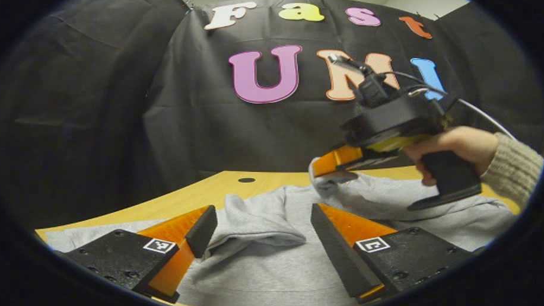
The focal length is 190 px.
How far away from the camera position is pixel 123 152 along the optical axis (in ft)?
1.99

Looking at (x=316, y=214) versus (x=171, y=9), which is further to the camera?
(x=171, y=9)

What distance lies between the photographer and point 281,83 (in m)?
0.76

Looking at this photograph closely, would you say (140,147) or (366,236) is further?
(140,147)

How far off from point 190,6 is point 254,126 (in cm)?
97.6

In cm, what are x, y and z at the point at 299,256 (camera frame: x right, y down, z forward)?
(3.1, 13.2, 18.1)

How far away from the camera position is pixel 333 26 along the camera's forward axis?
717mm

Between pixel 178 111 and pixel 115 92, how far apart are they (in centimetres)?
30.9

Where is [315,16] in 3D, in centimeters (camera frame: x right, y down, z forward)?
(24.1, -80.4, 72.8)

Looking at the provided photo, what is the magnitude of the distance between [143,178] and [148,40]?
28.93 inches

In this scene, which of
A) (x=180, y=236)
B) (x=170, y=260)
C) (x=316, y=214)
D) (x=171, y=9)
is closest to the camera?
(x=170, y=260)

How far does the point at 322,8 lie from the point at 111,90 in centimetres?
112.3

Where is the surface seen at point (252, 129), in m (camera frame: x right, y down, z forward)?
(-0.083, -0.112, 0.794)

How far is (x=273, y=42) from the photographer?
0.75 meters

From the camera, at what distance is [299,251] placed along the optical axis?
19.1 centimetres

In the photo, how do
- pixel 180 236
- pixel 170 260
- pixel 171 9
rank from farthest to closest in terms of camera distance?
pixel 171 9, pixel 180 236, pixel 170 260

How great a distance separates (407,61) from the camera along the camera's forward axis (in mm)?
630

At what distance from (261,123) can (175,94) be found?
1.415 ft

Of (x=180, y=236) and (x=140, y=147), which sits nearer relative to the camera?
(x=180, y=236)

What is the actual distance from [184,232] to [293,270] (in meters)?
0.12

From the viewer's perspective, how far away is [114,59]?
1.449 feet

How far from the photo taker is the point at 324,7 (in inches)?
28.28

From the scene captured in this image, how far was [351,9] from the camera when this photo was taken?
684 millimetres
